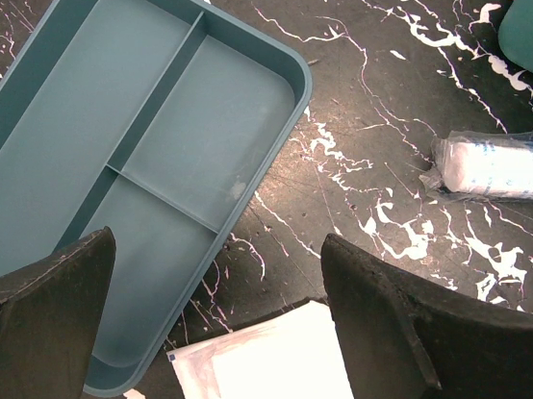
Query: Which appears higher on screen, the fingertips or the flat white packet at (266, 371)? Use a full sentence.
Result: In the camera image, the fingertips appear higher than the flat white packet at (266, 371).
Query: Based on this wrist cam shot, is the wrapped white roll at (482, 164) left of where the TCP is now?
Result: No
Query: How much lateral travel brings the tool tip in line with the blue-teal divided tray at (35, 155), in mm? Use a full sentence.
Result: Taken left-right from the claw, the blue-teal divided tray at (35, 155) is located 114 mm to the left.
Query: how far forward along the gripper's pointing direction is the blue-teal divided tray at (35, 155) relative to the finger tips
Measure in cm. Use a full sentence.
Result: For the fingertips to be even with the blue-teal divided tray at (35, 155), the arm must advance 9 cm.
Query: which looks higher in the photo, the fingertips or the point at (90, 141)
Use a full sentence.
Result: In the photo, the point at (90, 141) appears higher than the fingertips.
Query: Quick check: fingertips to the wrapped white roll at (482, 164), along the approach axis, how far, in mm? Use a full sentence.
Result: Looking down the gripper's axis, the fingertips are behind the wrapped white roll at (482, 164) by 58 mm.
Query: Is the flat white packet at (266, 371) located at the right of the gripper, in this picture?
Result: Yes
